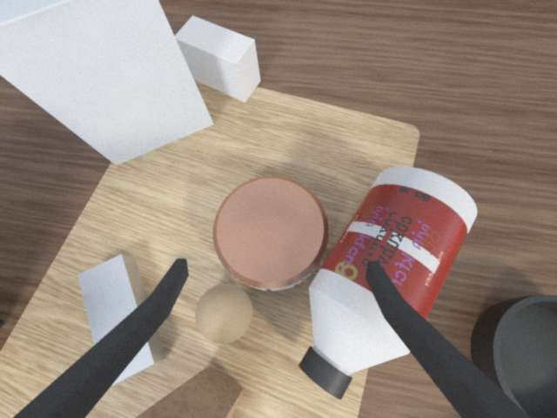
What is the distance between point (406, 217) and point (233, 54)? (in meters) 0.191 m.
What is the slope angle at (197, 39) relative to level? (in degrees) 0 degrees.
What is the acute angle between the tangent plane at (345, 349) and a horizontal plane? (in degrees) 38 degrees.
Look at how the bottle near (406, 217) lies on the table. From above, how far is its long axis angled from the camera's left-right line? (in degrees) 56 degrees.
